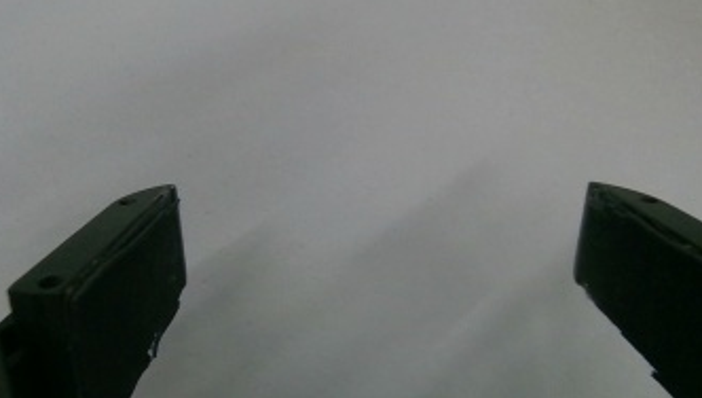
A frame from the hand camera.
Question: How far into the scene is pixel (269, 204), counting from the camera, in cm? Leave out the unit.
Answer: 12.6

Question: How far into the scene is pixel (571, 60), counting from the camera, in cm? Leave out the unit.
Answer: 15.5

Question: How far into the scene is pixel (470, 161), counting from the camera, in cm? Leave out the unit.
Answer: 13.6

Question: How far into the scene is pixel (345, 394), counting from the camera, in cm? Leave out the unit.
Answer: 10.9

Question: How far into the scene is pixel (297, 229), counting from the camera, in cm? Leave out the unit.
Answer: 12.4

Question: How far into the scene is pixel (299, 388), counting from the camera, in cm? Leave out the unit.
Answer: 10.9

